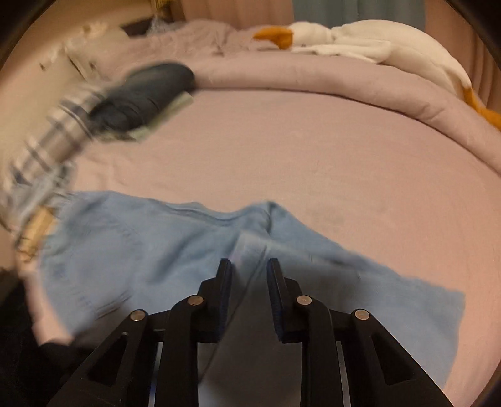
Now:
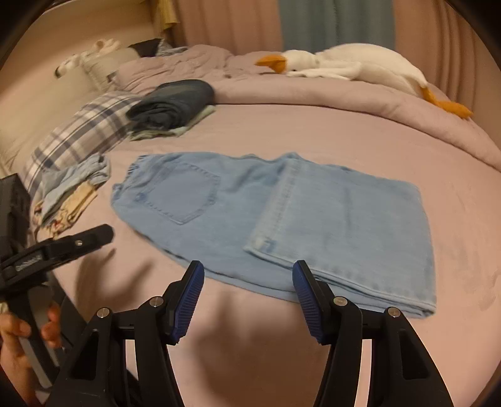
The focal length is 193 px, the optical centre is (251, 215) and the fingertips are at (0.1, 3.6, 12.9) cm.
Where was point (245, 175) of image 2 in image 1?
[175, 251]
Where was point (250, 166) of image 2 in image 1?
[187, 232]
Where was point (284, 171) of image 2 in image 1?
[237, 250]
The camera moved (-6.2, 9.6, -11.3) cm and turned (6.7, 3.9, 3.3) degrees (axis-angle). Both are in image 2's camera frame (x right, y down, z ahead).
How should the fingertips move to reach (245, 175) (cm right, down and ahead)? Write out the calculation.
In image 1: (175, 251)
Lens distortion: small
With the camera's turn undone = (175, 251) rotated by (-6.7, -3.9, -3.3) degrees = (160, 282)
Shift in y = 282 − 175 = 107 px
Pixels from centre = 282 − 215 = 67 px
Depth = (focal length × move down − pixels from centre × move ahead) / shift = (193 × 9.6 − 67 × (-11.3)) / 107 = (1852.8 − (-757.1)) / 107 = 2609.9 / 107 = 24.4 cm
Right of the camera = (x − centre x) × depth / focal length = (245 − 251) × 24.4 / 193 = -0.8 cm
Down from the camera = (y − centre y) × depth / focal length = (175 − 215) × 24.4 / 193 = -5.1 cm
From the fingertips = (right, down, depth) − fingertips = (-0.8, -5.1, 24.4) − (0.1, 3.6, 12.9) = (-0.9, -8.7, 11.5) cm
Is that point where the fingertips would close? no
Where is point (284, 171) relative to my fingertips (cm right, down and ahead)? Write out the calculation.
In image 1: (237, 250)
Lens distortion: small
With the camera's turn undone = (237, 250) rotated by (-6.7, -3.9, -3.3) degrees = (226, 275)
Shift in y = 275 − 171 = 104 px
Pixels from centre = 275 − 215 = 60 px
Depth = (focal length × move down − pixels from centre × move ahead) / shift = (193 × 9.6 − 60 × (-11.3)) / 104 = (1852.8 − (-678)) / 104 = 2530.8 / 104 = 24.3 cm
Right of the camera ≈ 4.3 cm
Down from the camera ≈ -5.6 cm
From the fingertips = (right, down, depth) − fingertips = (4.3, -5.6, 24.3) − (0.1, 3.6, 12.9) = (4.2, -9.2, 11.4) cm
Is that point where the fingertips would close? no
